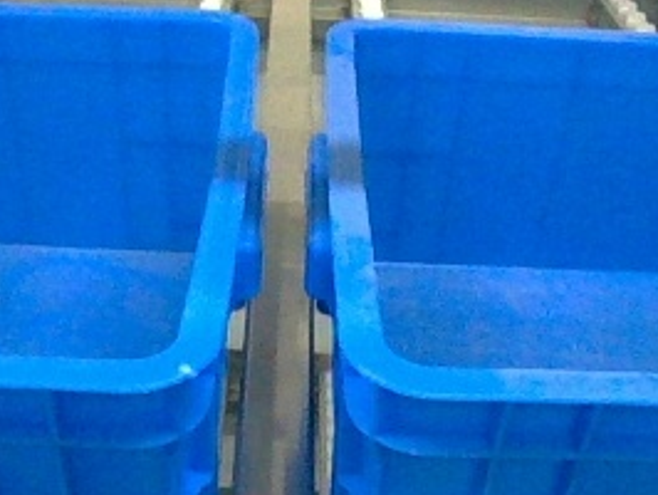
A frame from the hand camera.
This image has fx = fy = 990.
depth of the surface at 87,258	623 millimeters
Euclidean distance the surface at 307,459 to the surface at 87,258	226 millimeters
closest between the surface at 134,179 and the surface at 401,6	the surface at 134,179
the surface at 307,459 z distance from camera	476 millimeters
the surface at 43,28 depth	556 millimeters
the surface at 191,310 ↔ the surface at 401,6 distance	909 millimeters
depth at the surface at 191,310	329 millimeters
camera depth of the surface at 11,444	314 millimeters
